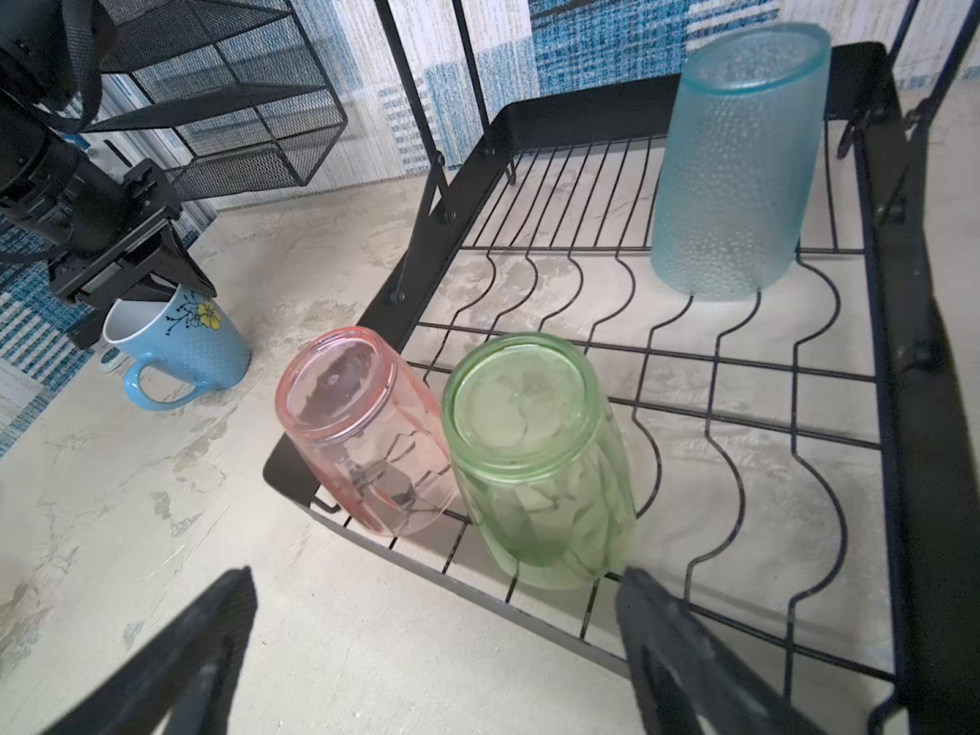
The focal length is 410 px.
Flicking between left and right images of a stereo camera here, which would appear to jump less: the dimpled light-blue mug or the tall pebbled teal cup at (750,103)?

the dimpled light-blue mug

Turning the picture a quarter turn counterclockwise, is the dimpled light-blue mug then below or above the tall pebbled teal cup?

below

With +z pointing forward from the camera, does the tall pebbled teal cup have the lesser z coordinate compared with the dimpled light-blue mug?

yes

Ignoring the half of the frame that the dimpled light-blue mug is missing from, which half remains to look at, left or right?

left

